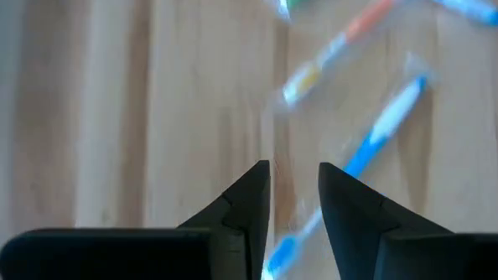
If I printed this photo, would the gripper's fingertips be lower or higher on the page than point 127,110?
lower
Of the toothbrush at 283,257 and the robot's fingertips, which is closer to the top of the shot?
the robot's fingertips
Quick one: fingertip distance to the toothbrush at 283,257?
approximately 0.101 meters
